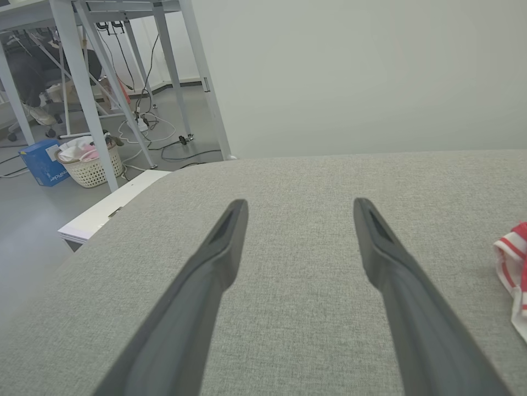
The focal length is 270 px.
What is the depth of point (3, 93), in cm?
204.2
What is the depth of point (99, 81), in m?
2.193
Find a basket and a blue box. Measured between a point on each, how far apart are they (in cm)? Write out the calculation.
Basket: at (85, 172), depth ≈ 119.4 cm
Blue box: at (49, 172), depth ≈ 130.3 cm
Gap across the image ≈ 27.8 cm
Depth gap = 130.3 - 119.4 = 10.9 cm
Total distance = sqrt(gap across the image^2 + depth gap^2) = sqrt(27.8^2 + 10.9^2) = 29.9 cm
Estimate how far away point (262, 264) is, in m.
0.256
